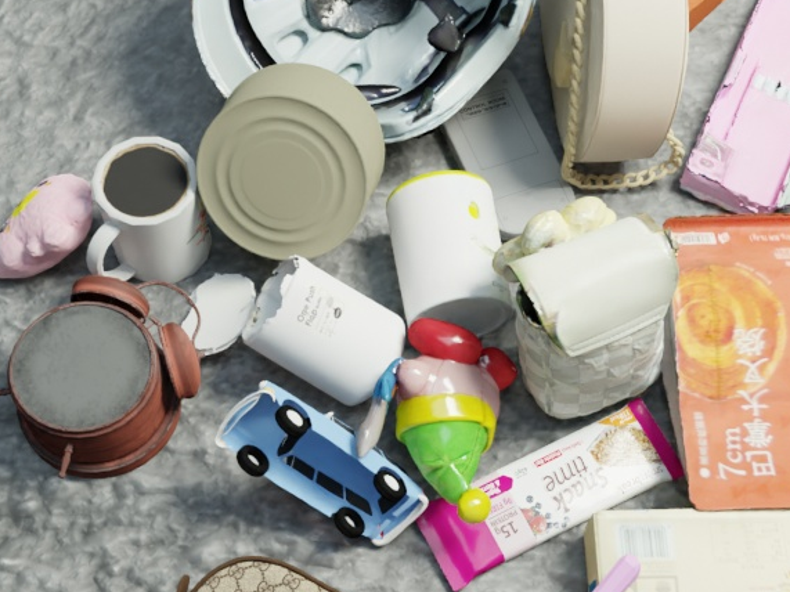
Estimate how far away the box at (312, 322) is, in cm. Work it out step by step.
Endpoints: (260, 288), (389, 366)
Real size ~ 11.2 cm
Size in pixels = sqrt((389 - 260)**2 + (366 - 288)**2) = 151 px
Focal length ~ 1270 px
Depth = focal length * real size / size in pixels = 1270 * 11.2 / 151 = 94.2 cm
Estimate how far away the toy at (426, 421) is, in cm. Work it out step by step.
Endpoints: (504, 352), (430, 486)
Real size ~ 10.7 cm
Size in pixels = sqrt((504 - 430)**2 + (486 - 352)**2) = 153 px
Depth = focal length * real size / size in pixels = 1270 * 10.7 / 153 = 88.8 cm
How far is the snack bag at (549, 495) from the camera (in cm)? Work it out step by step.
Endpoints: (433, 552), (664, 434)
Real size ~ 18.9 cm
Size in pixels = sqrt((664 - 433)**2 + (552 - 434)**2) = 259 px
Depth = focal length * real size / size in pixels = 1270 * 18.9 / 259 = 92.7 cm
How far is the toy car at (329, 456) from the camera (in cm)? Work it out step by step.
Endpoints: (231, 408), (412, 522)
Real size ~ 14.7 cm
Size in pixels = sqrt((412 - 231)**2 + (522 - 408)**2) = 214 px
Depth = focal length * real size / size in pixels = 1270 * 14.7 / 214 = 87.2 cm
